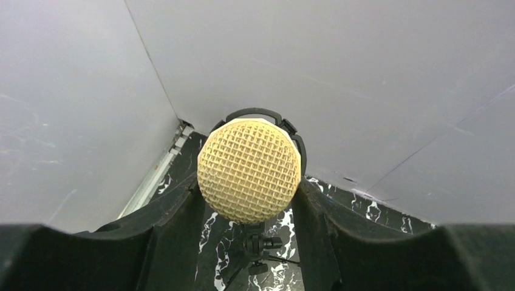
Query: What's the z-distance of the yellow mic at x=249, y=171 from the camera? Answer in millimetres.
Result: approximately 113mm
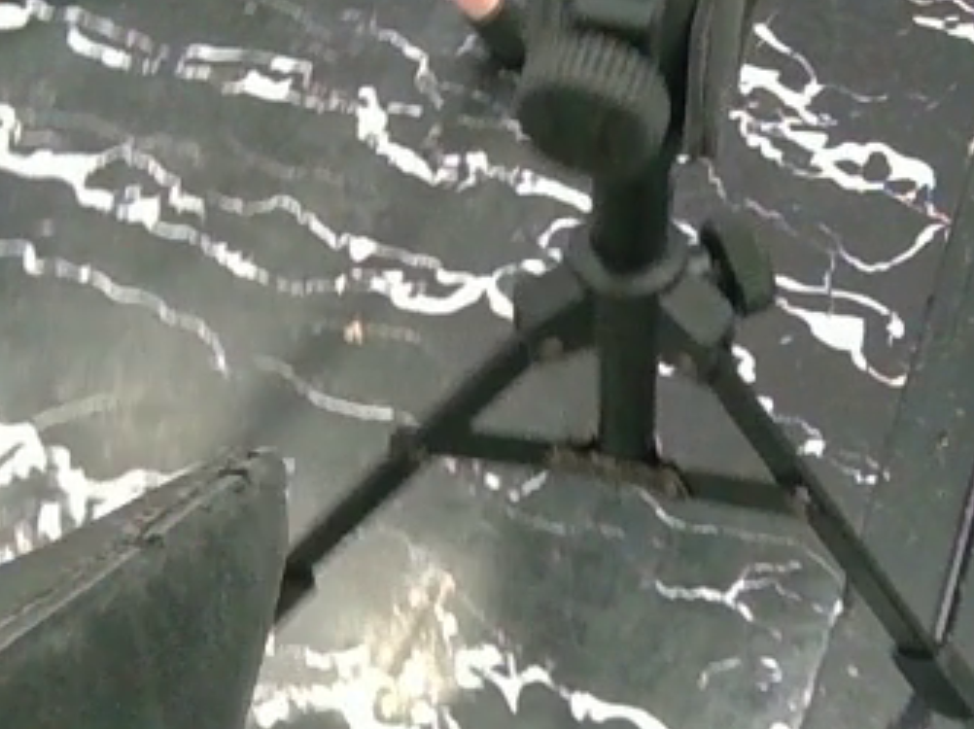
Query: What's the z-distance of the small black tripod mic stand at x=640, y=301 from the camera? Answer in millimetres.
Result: approximately 234mm
